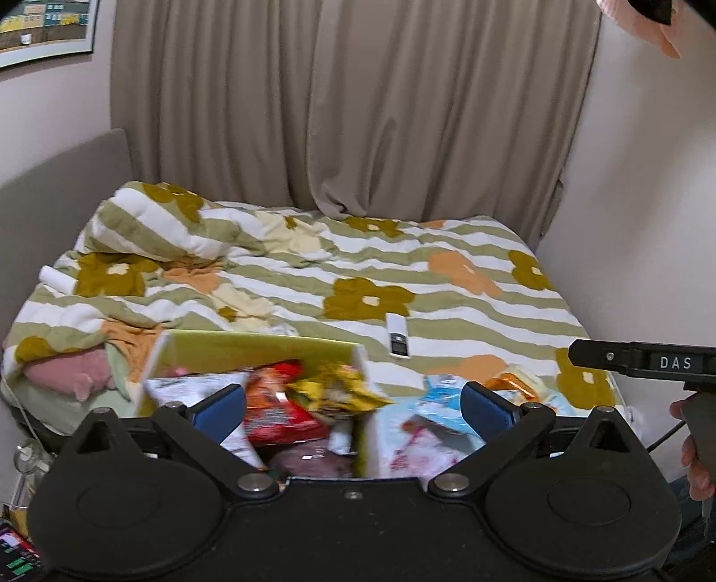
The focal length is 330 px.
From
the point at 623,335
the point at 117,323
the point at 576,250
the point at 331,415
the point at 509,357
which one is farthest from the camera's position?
the point at 576,250

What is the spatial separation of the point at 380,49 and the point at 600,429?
142.3 centimetres

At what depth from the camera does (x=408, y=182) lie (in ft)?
4.68

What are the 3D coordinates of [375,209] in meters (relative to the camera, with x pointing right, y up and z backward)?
(0.102, 0.465, -1.498)

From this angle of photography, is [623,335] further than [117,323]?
Yes

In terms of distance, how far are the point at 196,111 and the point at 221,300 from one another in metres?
0.95

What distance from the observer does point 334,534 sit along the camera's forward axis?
48 mm

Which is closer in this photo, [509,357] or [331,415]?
[331,415]

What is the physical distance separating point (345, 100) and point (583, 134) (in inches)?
44.39

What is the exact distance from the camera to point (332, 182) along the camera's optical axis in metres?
1.40

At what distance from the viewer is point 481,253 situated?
50.85 inches

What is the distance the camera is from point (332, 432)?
0.35m

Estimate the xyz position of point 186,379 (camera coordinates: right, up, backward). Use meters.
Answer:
(-0.165, -0.069, -0.295)

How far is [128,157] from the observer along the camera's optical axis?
3.907 ft

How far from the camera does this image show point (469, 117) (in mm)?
1235

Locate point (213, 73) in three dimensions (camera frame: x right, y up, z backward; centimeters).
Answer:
(-60.3, 101.8, -107.5)

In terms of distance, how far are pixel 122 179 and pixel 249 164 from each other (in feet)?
2.04

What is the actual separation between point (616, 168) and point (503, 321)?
889 mm

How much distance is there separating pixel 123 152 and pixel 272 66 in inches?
30.73

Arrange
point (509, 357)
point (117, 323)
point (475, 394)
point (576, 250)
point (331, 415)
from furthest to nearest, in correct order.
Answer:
1. point (576, 250)
2. point (509, 357)
3. point (117, 323)
4. point (331, 415)
5. point (475, 394)

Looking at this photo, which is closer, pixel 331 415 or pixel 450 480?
pixel 450 480

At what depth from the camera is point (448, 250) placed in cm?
119.3

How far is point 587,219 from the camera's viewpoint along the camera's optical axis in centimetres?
119.0
